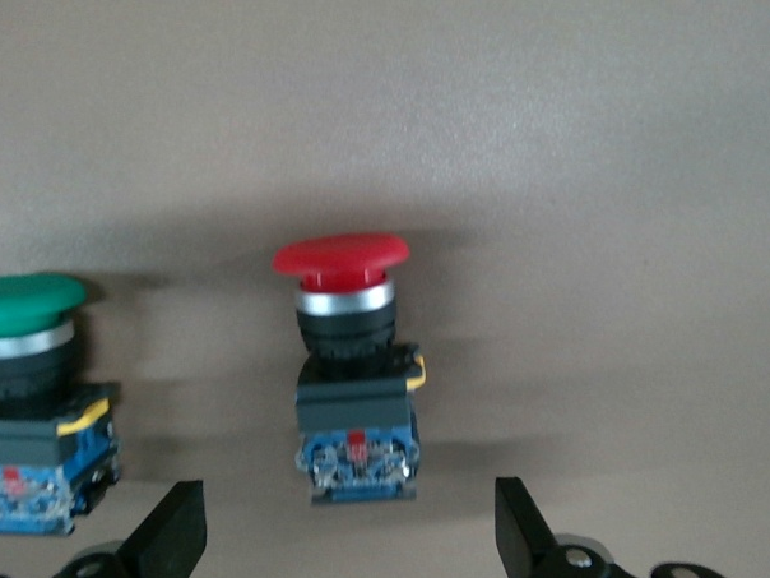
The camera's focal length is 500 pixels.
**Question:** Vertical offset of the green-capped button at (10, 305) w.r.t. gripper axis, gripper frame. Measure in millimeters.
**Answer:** up: 63

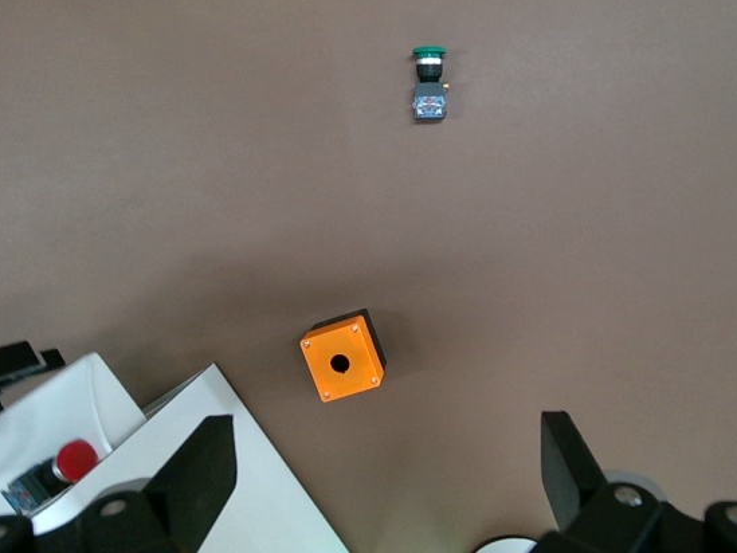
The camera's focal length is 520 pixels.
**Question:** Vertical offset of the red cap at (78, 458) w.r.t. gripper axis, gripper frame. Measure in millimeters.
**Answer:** down: 167

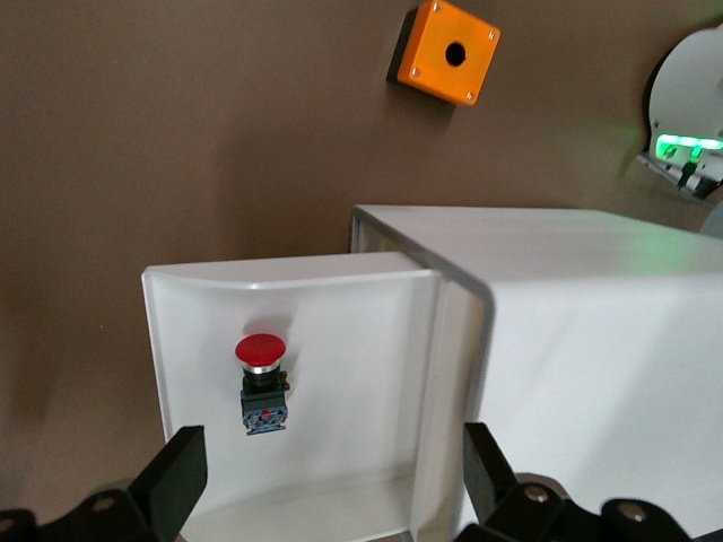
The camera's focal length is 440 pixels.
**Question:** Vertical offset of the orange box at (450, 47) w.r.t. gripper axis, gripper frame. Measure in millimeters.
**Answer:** up: 246

